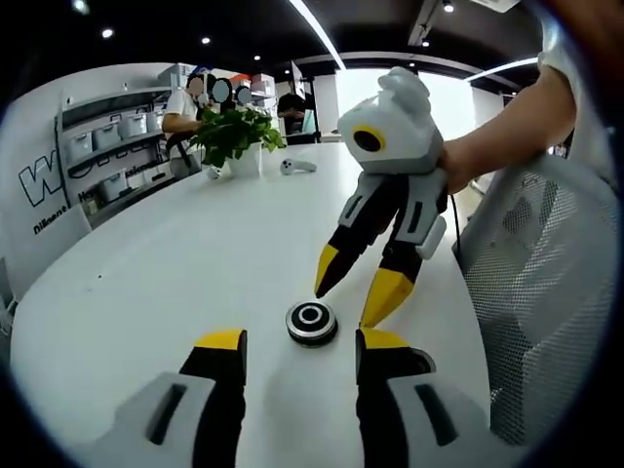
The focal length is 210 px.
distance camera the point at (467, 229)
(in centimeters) 23.0
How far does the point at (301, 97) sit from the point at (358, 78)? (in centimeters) 393.5
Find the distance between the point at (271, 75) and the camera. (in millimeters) 3904
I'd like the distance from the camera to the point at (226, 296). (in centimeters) 21.1
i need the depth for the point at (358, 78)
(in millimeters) 4098
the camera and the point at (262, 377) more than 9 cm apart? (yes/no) yes
